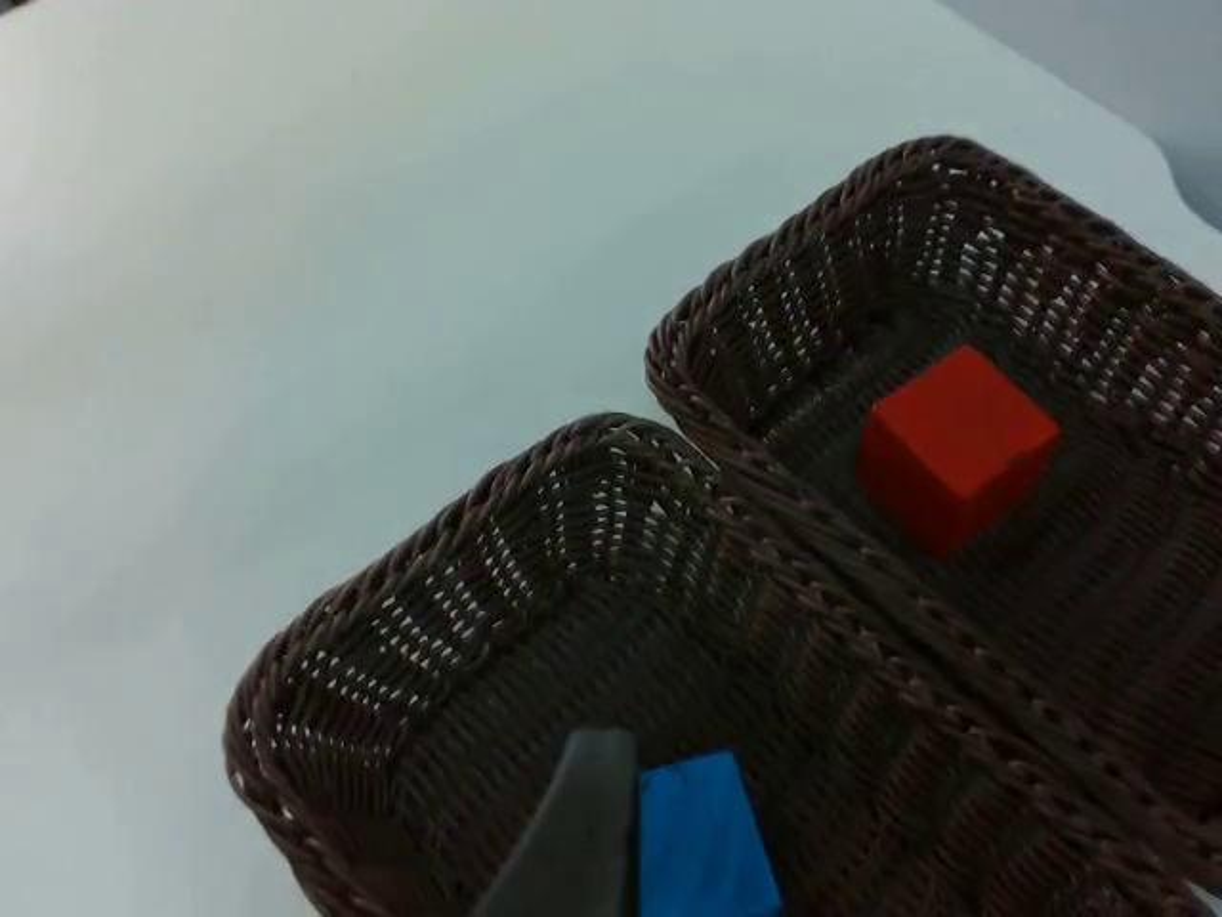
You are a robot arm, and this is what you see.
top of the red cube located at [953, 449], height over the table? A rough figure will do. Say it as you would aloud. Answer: Seven centimetres
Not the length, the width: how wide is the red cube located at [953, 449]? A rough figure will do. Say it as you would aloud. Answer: Seven centimetres
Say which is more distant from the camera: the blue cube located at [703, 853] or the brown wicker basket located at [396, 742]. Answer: The brown wicker basket
